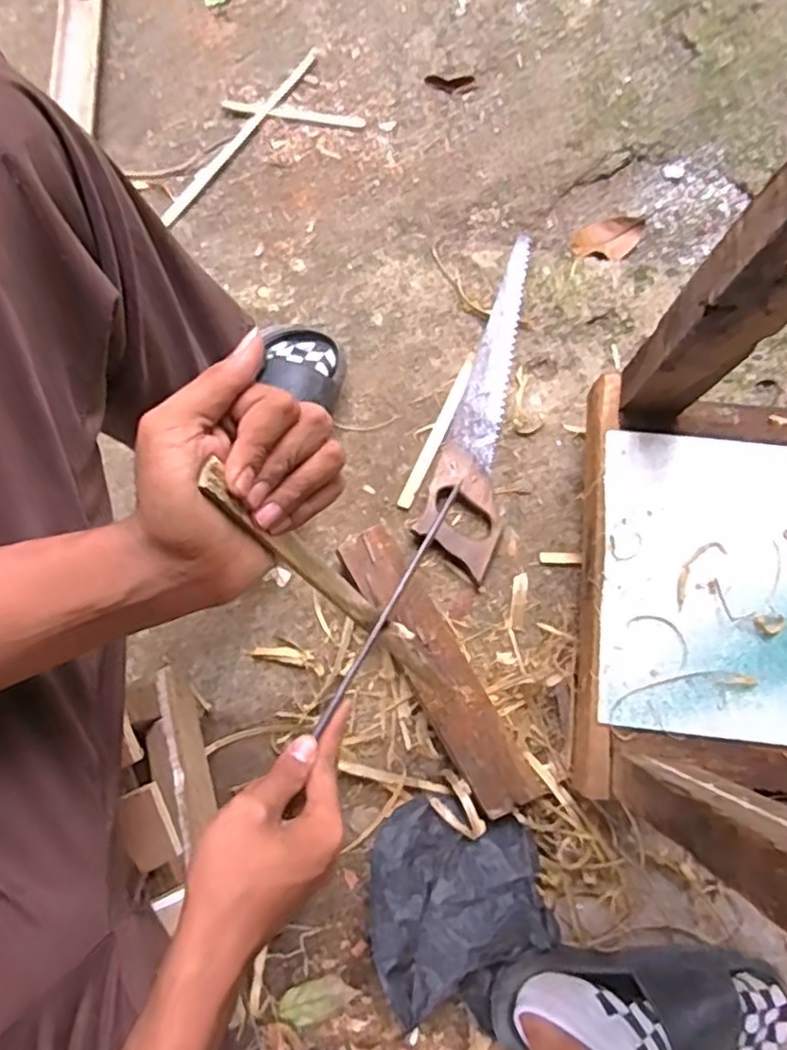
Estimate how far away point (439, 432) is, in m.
0.811
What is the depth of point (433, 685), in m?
0.706
